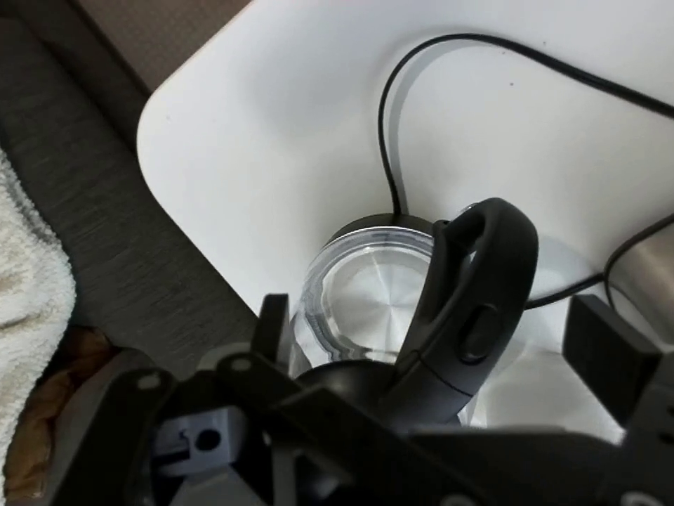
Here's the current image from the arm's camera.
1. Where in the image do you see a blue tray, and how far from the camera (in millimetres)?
I'd need a view that shows the blue tray, and this one doesn't.
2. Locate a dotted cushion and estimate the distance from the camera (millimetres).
There isn't a dotted cushion in this view.
